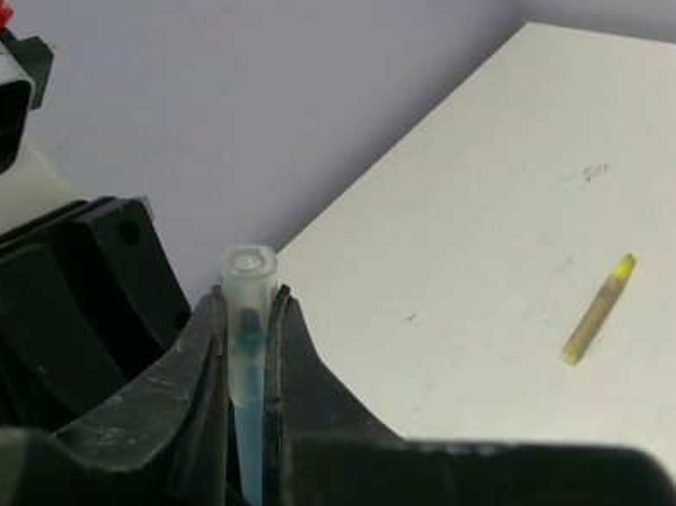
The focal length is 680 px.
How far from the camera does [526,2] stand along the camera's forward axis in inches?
33.66

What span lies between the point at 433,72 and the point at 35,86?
28.37 inches

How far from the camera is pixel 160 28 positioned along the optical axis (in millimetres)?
654

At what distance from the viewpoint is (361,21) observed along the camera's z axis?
0.77 meters

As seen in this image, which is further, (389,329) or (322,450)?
(389,329)

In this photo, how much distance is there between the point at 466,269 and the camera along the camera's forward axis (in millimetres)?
643

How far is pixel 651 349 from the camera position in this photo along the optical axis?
0.51 meters

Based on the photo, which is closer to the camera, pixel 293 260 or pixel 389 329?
pixel 389 329

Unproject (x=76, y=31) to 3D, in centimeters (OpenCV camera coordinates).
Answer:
(-24.9, -21.1, 61.3)

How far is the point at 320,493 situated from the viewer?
0.03m

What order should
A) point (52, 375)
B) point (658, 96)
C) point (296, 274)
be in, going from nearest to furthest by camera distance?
point (52, 375) → point (658, 96) → point (296, 274)

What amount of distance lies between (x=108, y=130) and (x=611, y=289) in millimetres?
487

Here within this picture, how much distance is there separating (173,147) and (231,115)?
0.07m

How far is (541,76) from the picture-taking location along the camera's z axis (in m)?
0.77

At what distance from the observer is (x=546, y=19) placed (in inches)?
33.41

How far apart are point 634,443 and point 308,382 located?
0.44 meters

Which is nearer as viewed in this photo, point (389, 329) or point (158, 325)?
point (158, 325)

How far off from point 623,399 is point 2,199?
0.44 m

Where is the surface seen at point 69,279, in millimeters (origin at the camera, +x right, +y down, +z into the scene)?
(-79, 8, 193)

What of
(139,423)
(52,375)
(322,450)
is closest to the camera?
(322,450)

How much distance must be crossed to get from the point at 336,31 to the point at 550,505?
2.532 ft

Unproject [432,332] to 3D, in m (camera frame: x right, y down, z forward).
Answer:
(0.082, 0.070, 0.614)

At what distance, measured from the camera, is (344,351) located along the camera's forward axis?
2.134 feet
